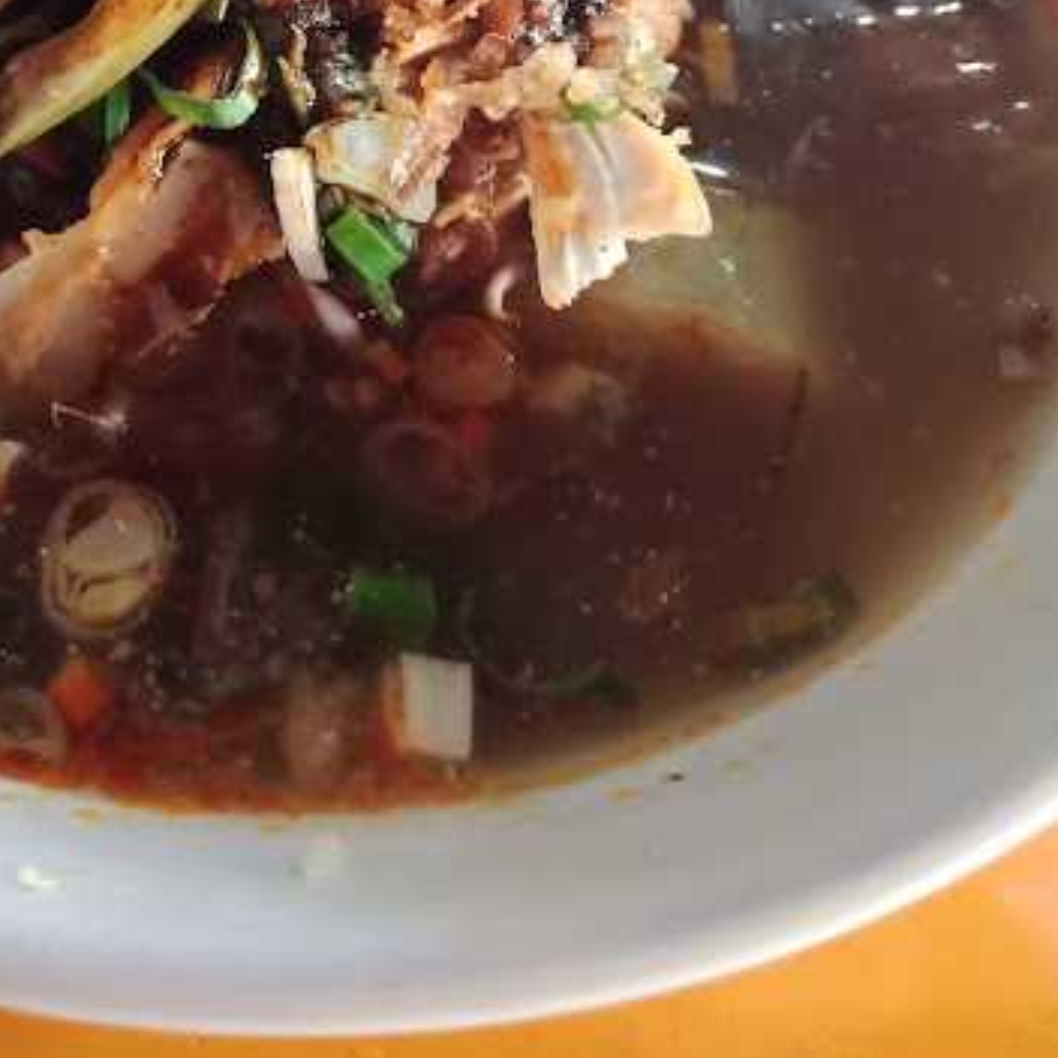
From the cabbage piece seen at (x=100, y=281) to the sliced green chili seen at (x=788, y=623) it is 8.5 centimeters.
The estimated distance from the surface at (x=605, y=563) to the surface at (x=13, y=308) is 7.2 centimeters.
Judging by eye, the cabbage piece seen at (x=100, y=281) is 32.8 centimeters from the camera.
